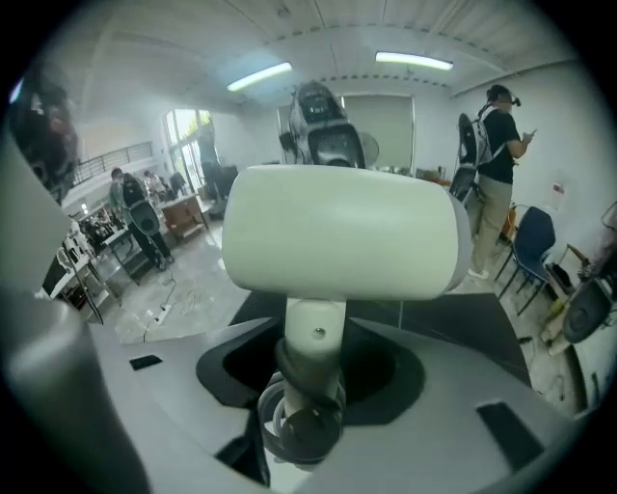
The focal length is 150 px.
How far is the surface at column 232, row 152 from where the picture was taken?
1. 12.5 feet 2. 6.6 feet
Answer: 1.
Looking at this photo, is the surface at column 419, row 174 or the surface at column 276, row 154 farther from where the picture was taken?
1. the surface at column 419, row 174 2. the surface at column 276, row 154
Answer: 2.
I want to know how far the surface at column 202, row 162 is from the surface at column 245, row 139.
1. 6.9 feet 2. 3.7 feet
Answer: 1.
